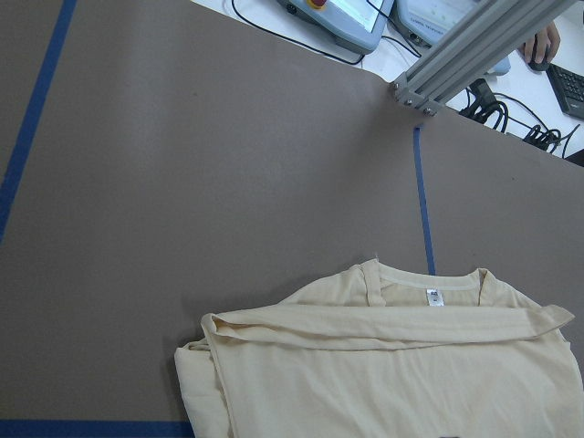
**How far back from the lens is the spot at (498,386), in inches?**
Depth: 17.4 inches.

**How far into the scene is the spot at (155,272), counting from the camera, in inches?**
I'd say 12.7 inches.

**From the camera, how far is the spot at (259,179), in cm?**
I'd say 40.1 centimetres.

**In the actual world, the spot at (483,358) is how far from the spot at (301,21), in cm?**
Roughly 54.5 centimetres.

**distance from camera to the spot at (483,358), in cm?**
About 44.9 centimetres from the camera.

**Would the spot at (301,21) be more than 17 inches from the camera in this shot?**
yes

